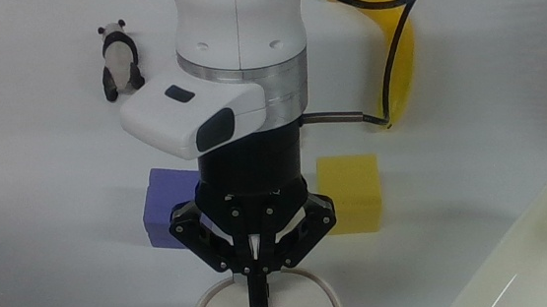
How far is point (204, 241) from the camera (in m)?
0.662
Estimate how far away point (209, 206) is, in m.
0.645
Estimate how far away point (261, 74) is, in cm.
55.6
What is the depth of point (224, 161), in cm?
60.0
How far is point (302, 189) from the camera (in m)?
0.647
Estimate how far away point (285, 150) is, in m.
0.606
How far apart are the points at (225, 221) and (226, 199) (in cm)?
2.0
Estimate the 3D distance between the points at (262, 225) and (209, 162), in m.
0.071
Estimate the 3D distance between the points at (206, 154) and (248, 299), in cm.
14.9
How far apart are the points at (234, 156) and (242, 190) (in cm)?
2.7
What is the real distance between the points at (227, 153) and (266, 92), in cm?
5.6
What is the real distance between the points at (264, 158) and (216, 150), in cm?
3.3
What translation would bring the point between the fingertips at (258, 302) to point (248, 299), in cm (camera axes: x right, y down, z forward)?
-0.7, -0.4, -1.2
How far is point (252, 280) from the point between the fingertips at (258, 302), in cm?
3.4
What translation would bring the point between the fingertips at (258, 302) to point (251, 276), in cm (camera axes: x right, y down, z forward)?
-0.3, -2.3, -2.9
